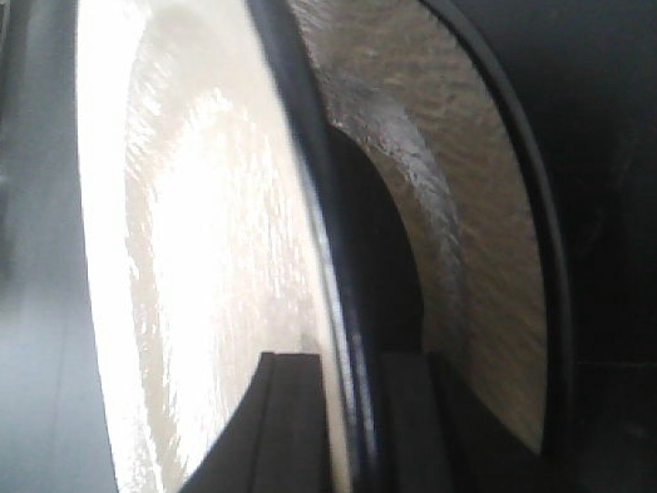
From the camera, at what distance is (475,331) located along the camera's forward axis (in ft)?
0.472

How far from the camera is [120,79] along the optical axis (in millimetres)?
195

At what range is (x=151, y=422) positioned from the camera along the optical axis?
0.241m

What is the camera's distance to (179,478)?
224mm

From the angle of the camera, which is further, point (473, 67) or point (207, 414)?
point (207, 414)

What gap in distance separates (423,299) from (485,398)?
3.0cm

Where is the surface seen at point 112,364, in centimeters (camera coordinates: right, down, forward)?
(-8.7, 4.8, 25.9)

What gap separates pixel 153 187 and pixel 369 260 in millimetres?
90

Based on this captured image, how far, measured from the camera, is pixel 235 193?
6.82 inches

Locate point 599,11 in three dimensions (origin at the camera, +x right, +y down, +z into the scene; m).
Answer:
(0.061, -0.053, 0.138)

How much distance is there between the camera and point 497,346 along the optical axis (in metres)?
0.139

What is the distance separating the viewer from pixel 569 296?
0.437 feet

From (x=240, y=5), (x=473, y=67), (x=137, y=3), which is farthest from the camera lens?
(x=137, y=3)

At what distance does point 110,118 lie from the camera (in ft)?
0.699

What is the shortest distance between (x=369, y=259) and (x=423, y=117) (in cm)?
3.8

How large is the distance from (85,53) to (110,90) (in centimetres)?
1.5

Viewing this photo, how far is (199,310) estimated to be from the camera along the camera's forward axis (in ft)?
0.681

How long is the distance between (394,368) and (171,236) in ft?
0.452

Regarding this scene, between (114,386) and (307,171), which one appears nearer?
(307,171)

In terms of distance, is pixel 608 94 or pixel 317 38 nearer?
pixel 608 94

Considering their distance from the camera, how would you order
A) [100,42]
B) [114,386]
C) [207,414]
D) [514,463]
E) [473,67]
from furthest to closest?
[114,386] → [207,414] → [100,42] → [473,67] → [514,463]

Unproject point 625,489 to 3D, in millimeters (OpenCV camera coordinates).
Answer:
(65, 53, 136)

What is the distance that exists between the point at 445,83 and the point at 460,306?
5.2 centimetres
